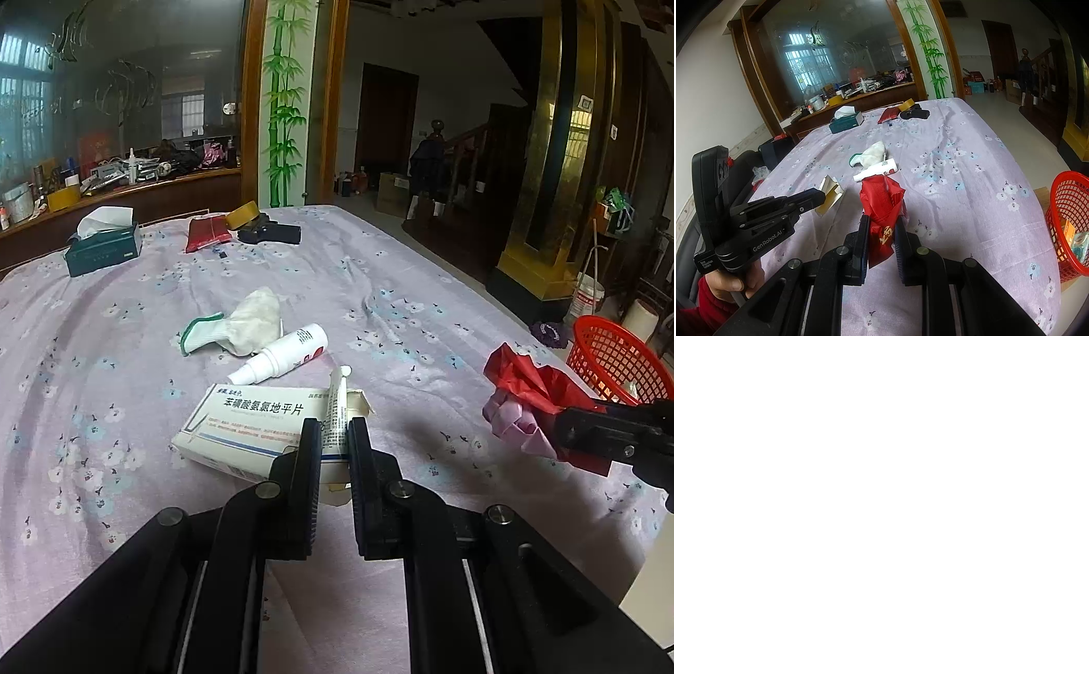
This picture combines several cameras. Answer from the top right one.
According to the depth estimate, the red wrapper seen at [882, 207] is 124 mm from the camera.
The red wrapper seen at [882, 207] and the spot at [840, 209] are 200 mm apart.
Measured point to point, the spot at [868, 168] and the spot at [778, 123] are 1532 mm apart.
